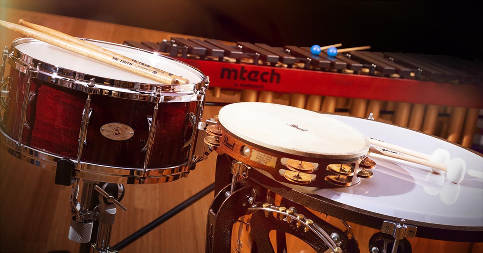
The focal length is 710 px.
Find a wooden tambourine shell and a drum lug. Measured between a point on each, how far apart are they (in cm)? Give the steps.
Wooden tambourine shell: at (276, 156), depth ≈ 110.3 cm
Drum lug: at (29, 102), depth ≈ 129.3 cm
Gap in the image plane ≈ 45.2 cm
Depth gap = 129.3 - 110.3 = 19.0 cm
Total distance = √(gap in the image plane² + depth gap²) = √(45.2² + 19.0²) = 49.0 cm
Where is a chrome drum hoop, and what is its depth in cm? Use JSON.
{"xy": [103, 82], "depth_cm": 124.9}
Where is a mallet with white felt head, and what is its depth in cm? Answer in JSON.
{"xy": [449, 168], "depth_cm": 124.4}
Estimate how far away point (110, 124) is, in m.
1.272
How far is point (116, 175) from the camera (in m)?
1.300
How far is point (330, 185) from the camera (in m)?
1.129
